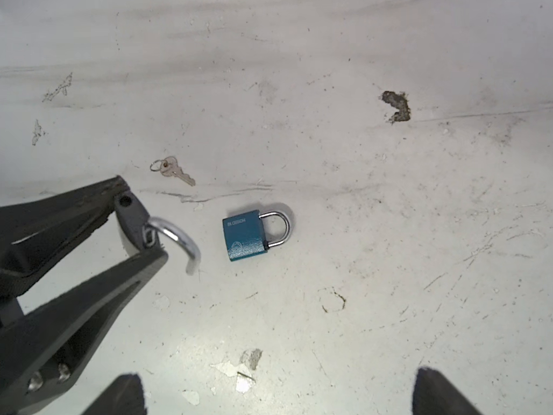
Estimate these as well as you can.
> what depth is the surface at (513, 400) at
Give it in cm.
The surface at (513, 400) sits about 28.2 cm away.
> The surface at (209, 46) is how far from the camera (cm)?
Estimated at 36.6 cm.
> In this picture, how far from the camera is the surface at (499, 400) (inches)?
Roughly 11.2 in.
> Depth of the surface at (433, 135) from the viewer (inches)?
Maybe 12.1 in.
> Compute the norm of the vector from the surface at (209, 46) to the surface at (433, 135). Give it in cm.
My estimate is 23.4 cm.
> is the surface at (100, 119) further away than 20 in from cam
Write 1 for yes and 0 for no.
0
